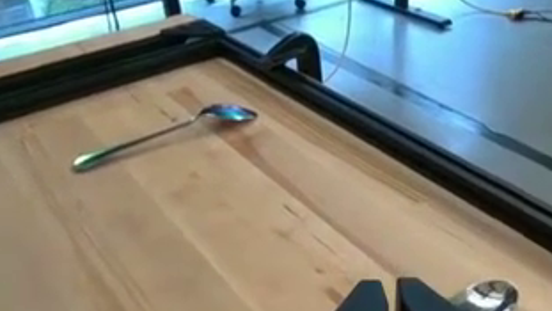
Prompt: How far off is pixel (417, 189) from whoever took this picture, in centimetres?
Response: About 44.5 centimetres.

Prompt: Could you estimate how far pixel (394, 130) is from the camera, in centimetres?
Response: About 49.8 centimetres.

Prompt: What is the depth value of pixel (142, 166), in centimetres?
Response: About 51.6 centimetres.

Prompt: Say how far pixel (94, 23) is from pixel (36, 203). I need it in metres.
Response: About 3.088 metres.

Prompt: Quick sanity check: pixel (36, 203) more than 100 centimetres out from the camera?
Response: Nope.

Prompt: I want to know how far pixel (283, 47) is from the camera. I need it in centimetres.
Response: About 63.8 centimetres.

